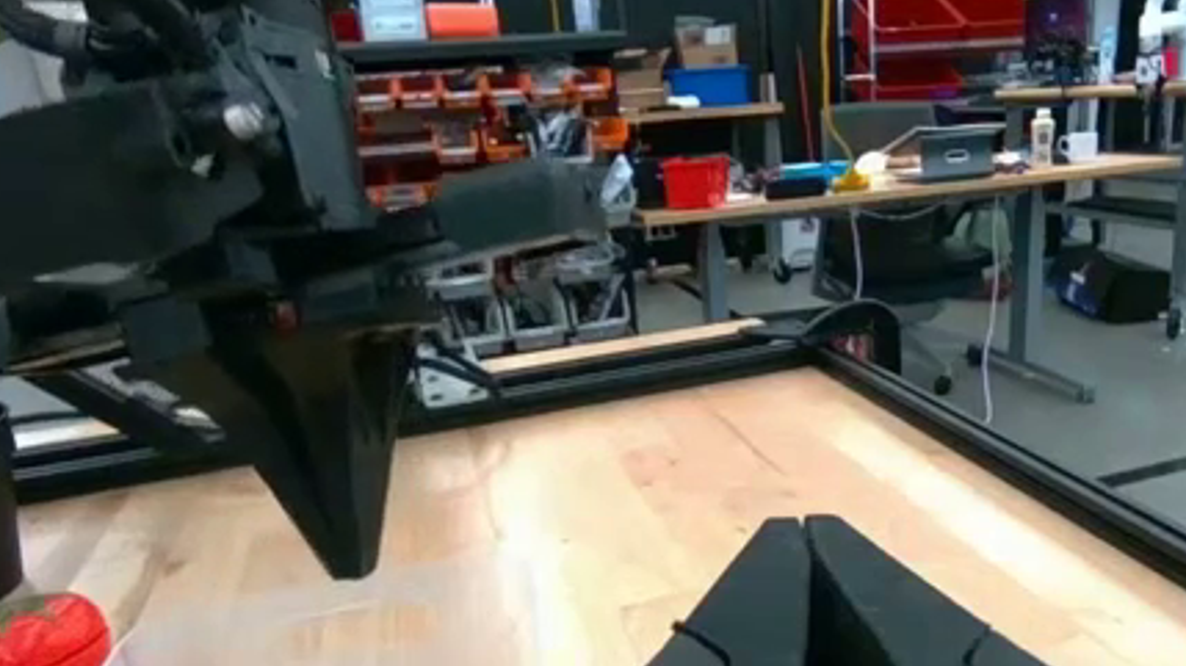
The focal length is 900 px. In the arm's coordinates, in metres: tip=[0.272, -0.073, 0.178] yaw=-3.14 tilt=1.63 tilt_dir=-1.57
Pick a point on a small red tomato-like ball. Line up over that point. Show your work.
Small red tomato-like ball: pixel (34, 648)
Spot straight below the gripper: below the image
Error right in the image ≈ -0.313 m
Error up in the image ≈ 0.231 m
Image right, in the arm's axes = (cos(yaw), sin(yaw)) = (cos(-3.14), sin(-3.14)) = (-1.000, -0.002)
Image up, in the arm's axes = (-sin(yaw), cos(yaw)) = (0.002, -1.000)
Move = error right × image right + error up × image up = -0.313 × (-1.000, -0.002) + 0.231 × (0.002, -1.000) = (0.313, -0.230) m
Goal = tip + move = (0.272, -0.073) + (0.313, -0.230) = (0.585, -0.303) m
Distance to move = √(0.313² + (-0.230)²) = 0.388 m
Lined up before the move (within 0.02 m)? 0.388 ≥ 0.02, so no
